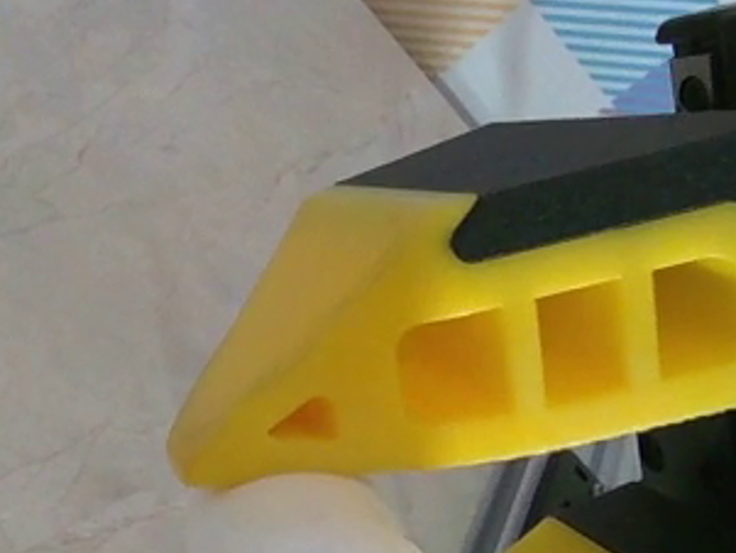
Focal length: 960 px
Question: Is point (79, 365) less than 170 mm away from where the picture was taken?
Answer: no

Question: Ranking point (179, 395) and point (331, 510) by distance from the camera, which comes out farther?
Answer: Point (179, 395) lies farther out.

Question: If you stretched a string from point (414, 316) straight to point (79, 365), how long would it be? A rough figure will do.
Answer: Just about 287 mm.

Question: From the camera, how far is point (103, 297)? A rough figure will do.
Answer: 374 mm, roughly.

Question: Tell me the distance from the viewpoint to point (414, 316). A rough figure will do.
Answer: It's about 85 mm away.

Question: How far does point (385, 209) lie from the point of view of this shot? A rough figure will do.
Answer: 91 mm.

Question: Is point (372, 529) more than 50 mm from where the picture was taken?
Answer: yes

